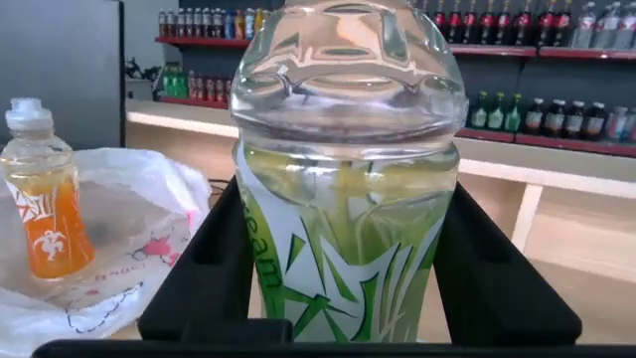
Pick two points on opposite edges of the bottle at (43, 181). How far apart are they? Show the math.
Real span ≈ 21.3 cm
Edges: (21, 98), (67, 273)
Span in the image = √((67 - 21)² + (273 - 98)²) = 181 px
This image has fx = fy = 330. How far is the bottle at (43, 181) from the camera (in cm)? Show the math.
Depth = focal length × real span / span in the image = 330 × 21.3 / 181 = 38.8 cm
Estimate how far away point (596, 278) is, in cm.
46.2
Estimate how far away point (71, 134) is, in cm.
63.9
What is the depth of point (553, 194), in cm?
46.1
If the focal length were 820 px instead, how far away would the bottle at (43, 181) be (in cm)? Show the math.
Depth = focal length × real span / span in the image = 820 × 21.3 / 181 = 96.5 cm
